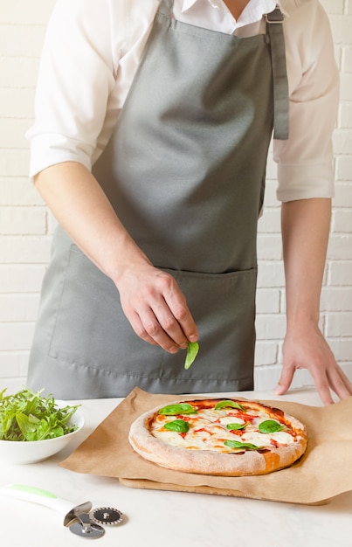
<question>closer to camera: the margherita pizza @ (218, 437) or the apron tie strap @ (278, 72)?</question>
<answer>The margherita pizza</answer>
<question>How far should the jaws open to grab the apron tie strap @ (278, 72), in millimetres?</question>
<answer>29 millimetres</answer>
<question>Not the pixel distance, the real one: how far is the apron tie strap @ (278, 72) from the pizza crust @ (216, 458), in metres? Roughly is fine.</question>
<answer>0.91 metres</answer>
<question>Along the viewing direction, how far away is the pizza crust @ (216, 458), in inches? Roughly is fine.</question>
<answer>63 inches</answer>
